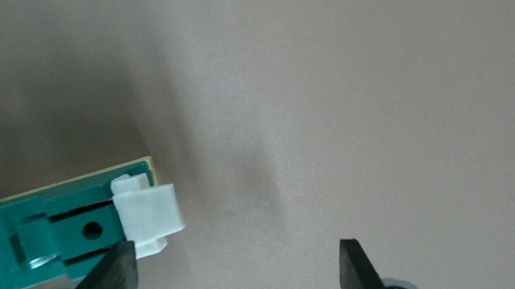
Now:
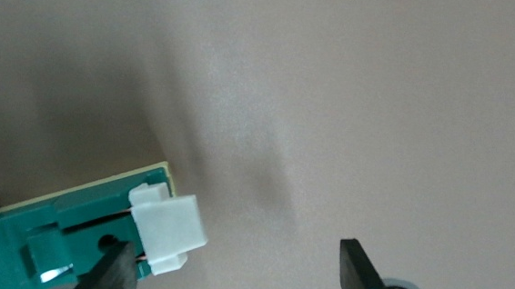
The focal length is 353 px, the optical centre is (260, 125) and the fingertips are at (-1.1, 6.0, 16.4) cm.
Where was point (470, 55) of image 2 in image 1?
[439, 54]
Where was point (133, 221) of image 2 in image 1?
[115, 209]
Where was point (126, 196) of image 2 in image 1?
[108, 186]
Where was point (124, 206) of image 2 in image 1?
[106, 195]
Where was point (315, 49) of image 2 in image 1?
[290, 49]
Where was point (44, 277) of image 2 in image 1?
[33, 264]
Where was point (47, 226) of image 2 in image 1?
[36, 216]
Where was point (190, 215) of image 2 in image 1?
[168, 202]
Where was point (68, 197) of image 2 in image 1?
[55, 189]
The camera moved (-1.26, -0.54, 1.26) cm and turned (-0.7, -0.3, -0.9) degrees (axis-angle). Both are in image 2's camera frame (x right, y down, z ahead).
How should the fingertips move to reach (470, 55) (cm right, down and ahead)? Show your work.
In image 1: (439, 54)
Lens distortion: small
Corrected for the turn = (439, 54) rotated by (0.7, 0.3, 0.9) degrees = (443, 52)
Disparity in x = 443 − 470 = -27 px
Pixels from centre = 443 − 260 = 183 px
Depth = (focal length × move right − pixels from centre × move ahead) ÷ disparity = (353 × (-1.26) − 183 × 1.26) ÷ (-27) = (-444.78 − 230.58) ÷ (-27) = -675.36 ÷ (-27) = 25.0 cm
Right of the camera = (x − centre x) × depth ÷ focal length = (470 − 260) × 25.0 ÷ 353 = 14.9 cm
Down from the camera = (y − centre y) × depth ÷ focal length = (55 − 125) × 25.0 ÷ 353 = -5.0 cm
Offset = (right, down, depth) − fingertips = (14.9, -5.0, 25.0) − (-1.1, 6.0, 16.4) = (16.0, -11.0, 8.6) cm
Between the fingers? no
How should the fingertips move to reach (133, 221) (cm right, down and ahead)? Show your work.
In image 1: (115, 209)
Lens distortion: small
Corrected for the turn = (115, 209) rotated by (0.7, 0.3, 0.9) degrees = (116, 202)
Disparity in y = 202 − 221 = -19 px
Pixels from centre = 202 − 125 = 77 px
Depth = (focal length × move down − pixels from centre × move ahead) ÷ disparity = (353 × (-0.54) − 77 × 1.26) ÷ (-19) = (-190.62 − 97.02) ÷ (-19) = -287.64 ÷ (-19) = 15.1 cm
Right of the camera = (x − centre x) × depth ÷ focal length = (133 − 260) × 15.1 ÷ 353 = -5.4 cm
Down from the camera = (y − centre y) × depth ÷ focal length = (221 − 125) × 15.1 ÷ 353 = 4.1 cm
Offset = (right, down, depth) − fingertips = (-5.4, 4.1, 15.1) − (-1.1, 6.0, 16.4) = (-4.3, -1.9, -1.3) cm
Between the fingers? no
